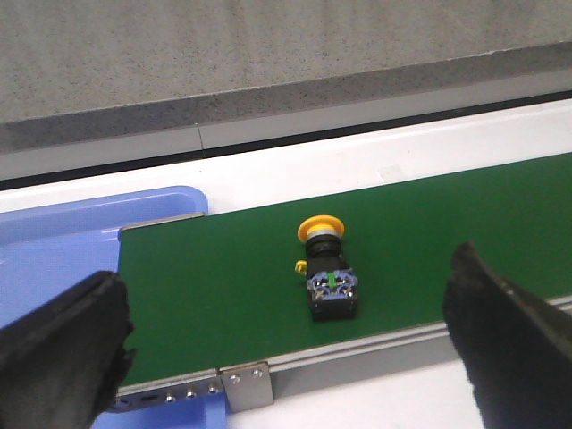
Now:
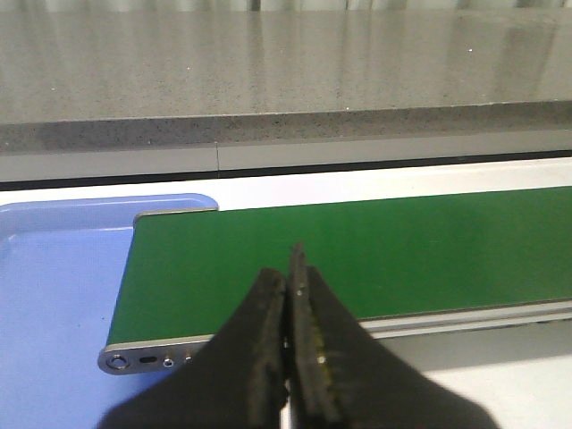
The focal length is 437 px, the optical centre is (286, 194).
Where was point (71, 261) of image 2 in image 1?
[60, 274]
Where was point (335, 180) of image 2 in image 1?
[327, 150]
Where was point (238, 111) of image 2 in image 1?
[216, 87]
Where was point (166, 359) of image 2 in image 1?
[168, 397]
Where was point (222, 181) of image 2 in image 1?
[209, 162]
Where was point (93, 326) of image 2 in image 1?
hidden
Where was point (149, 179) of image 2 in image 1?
[131, 166]
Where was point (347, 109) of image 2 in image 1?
[334, 74]
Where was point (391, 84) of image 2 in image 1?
[381, 34]
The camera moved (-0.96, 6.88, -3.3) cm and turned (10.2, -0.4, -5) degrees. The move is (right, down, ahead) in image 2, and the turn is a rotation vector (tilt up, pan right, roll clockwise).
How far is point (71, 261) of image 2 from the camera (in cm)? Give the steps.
Same point in image 1: (60, 274)
Lens distortion: small
Without the rotation = (60, 274) rotated by (-10.2, 0.4, 5) degrees = (44, 336)
Shift in y = 336 − 261 = 75 px
Pixels from centre = 336 − 194 = 142 px
Depth = (focal length × move down − pixels from centre × move ahead) / shift = (437 × 6.88 − 142 × (-3.3)) / 75 = (3006.56 − (-468.6)) / 75 = 3475.16 / 75 = 46.3 cm
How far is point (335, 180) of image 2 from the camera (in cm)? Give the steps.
Same point in image 1: (327, 150)
Lens distortion: small
Without the rotation = (327, 150) rotated by (-10.2, 0.4, 5) degrees = (330, 232)
Shift in y = 232 − 180 = 52 px
Pixels from centre = 232 − 194 = 38 px
Depth = (focal length × move down − pixels from centre × move ahead) / shift = (437 × 6.88 − 38 × (-3.3)) / 52 = (3006.56 − (-125.4)) / 52 = 3131.96 / 52 = 60.2 cm
